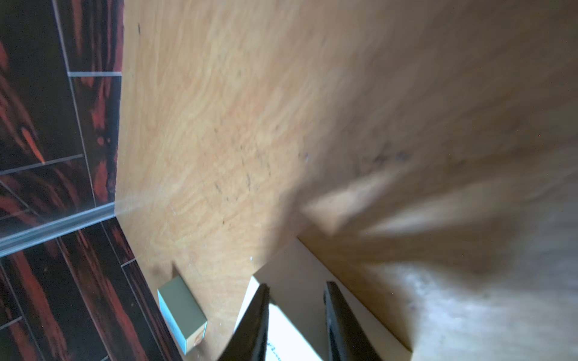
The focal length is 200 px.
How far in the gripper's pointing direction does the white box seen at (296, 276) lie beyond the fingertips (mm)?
Around 11 mm forward.
